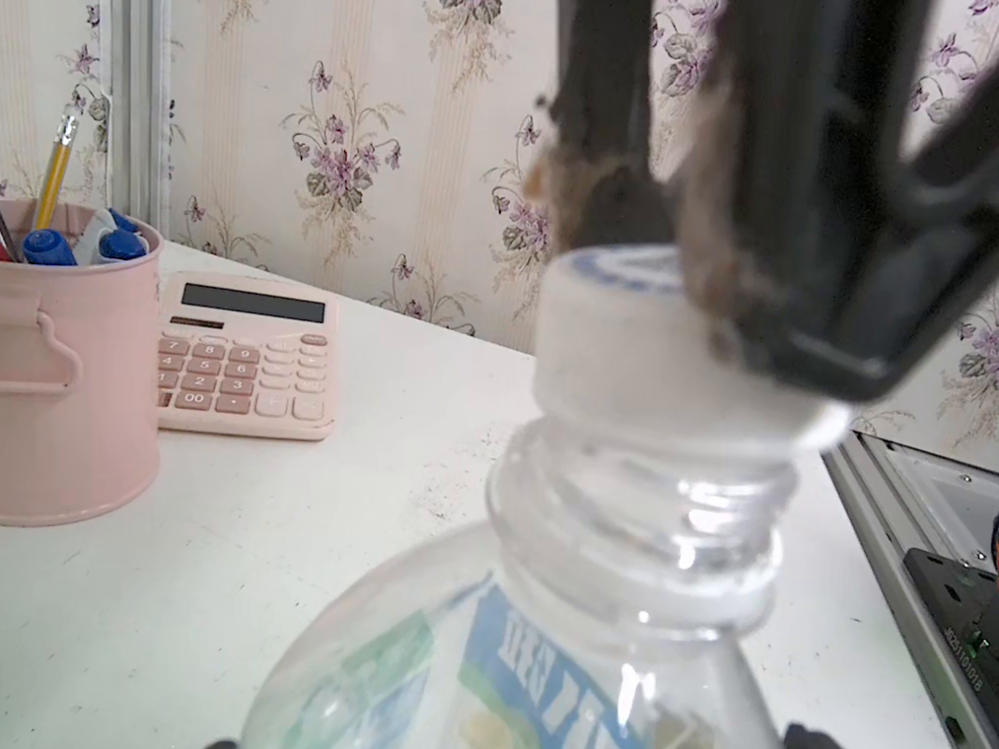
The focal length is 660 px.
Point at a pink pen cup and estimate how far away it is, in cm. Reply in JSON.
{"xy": [36, 338], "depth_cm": 26.3}
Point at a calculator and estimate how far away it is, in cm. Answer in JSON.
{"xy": [248, 334], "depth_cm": 46.4}
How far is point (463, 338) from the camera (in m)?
0.622
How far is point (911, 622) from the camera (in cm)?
40.8
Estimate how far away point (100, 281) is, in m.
0.270
